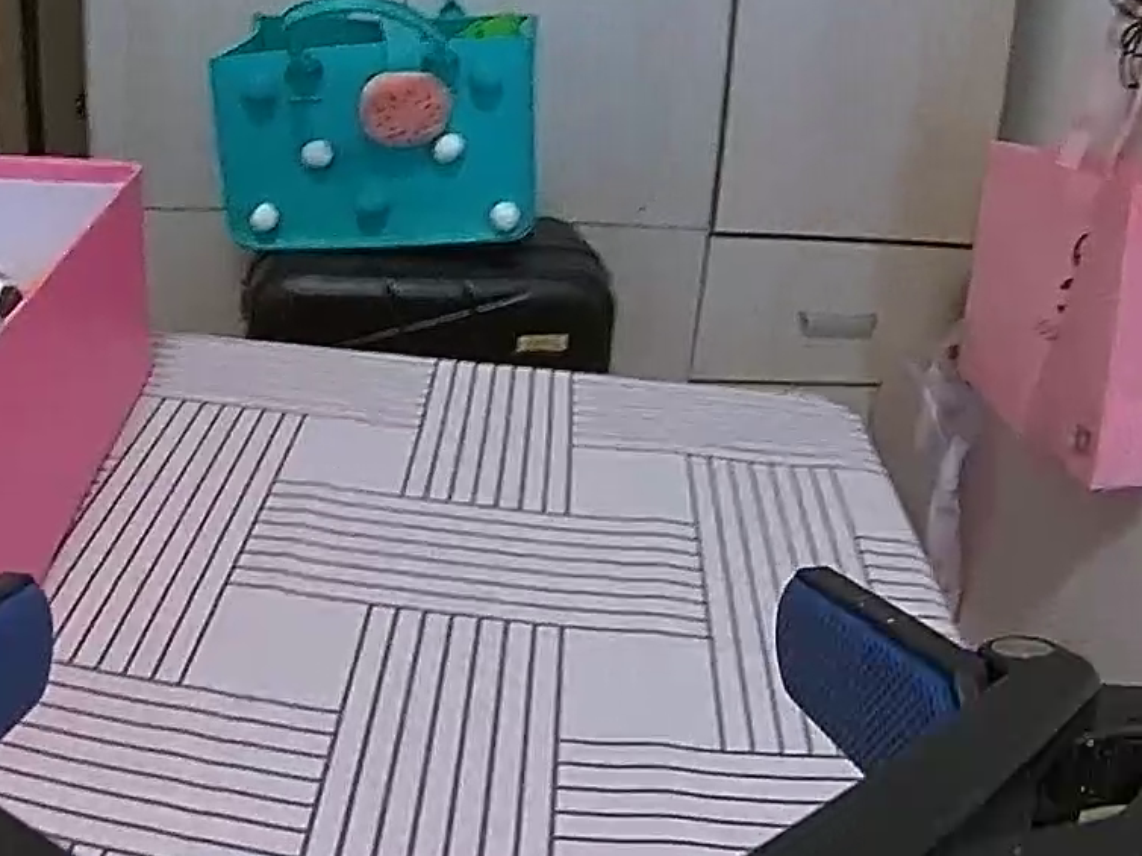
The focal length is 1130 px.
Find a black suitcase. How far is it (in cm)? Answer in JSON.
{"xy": [532, 302], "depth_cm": 105.5}
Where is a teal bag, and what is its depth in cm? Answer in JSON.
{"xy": [371, 117], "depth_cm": 100.1}
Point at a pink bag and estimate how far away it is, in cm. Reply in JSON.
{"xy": [1079, 315], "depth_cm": 86.5}
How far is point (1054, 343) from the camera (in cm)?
91.6
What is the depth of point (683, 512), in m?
0.474
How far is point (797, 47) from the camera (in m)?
1.165
